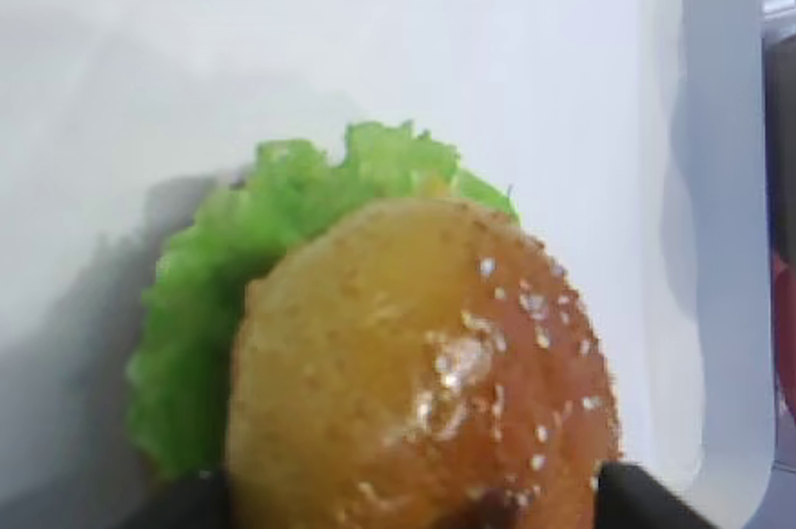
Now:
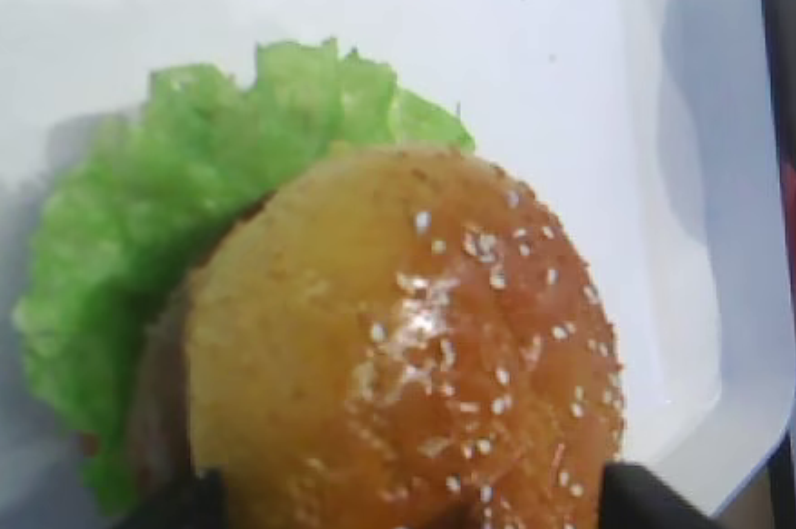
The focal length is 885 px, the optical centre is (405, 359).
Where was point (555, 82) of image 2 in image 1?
[579, 164]
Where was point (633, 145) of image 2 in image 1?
[640, 225]
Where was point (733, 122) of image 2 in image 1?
[730, 209]
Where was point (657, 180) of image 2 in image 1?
[658, 258]
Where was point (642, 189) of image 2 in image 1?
[645, 266]
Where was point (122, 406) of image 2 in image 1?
[209, 457]
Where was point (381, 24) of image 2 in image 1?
[436, 104]
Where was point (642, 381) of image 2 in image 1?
[634, 447]
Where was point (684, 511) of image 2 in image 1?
on the gripper
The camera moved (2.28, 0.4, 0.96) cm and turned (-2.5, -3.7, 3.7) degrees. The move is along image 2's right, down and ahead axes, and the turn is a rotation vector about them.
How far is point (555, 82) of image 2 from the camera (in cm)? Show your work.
Match in image 1: (579, 164)
Lens distortion: small
Without the rotation = (579, 164) rotated by (2.5, 3.7, -3.7) degrees = (627, 107)
Shift in x = 627 - 555 = 72 px
Pixels from centre = 627 - 405 = 222 px
Depth = (focal length * move right - pixels from centre * move ahead) / shift = (885 * 2.28 - 222 * 0.96) / 72 = (2017.8 - 213.12) / 72 = 1804.68 / 72 = 25.1 cm
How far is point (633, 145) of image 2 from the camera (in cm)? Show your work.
Match in image 1: (640, 225)
Lens distortion: small
Without the rotation = (640, 225) rotated by (2.5, 3.7, -3.7) degrees = (694, 165)
Shift in x = 694 - 633 = 61 px
Pixels from centre = 694 - 405 = 289 px
Depth = (focal length * move right - pixels from centre * move ahead) / shift = (885 * 2.28 - 289 * 0.96) / 61 = (2017.8 - 277.44) / 61 = 1740.36 / 61 = 28.5 cm
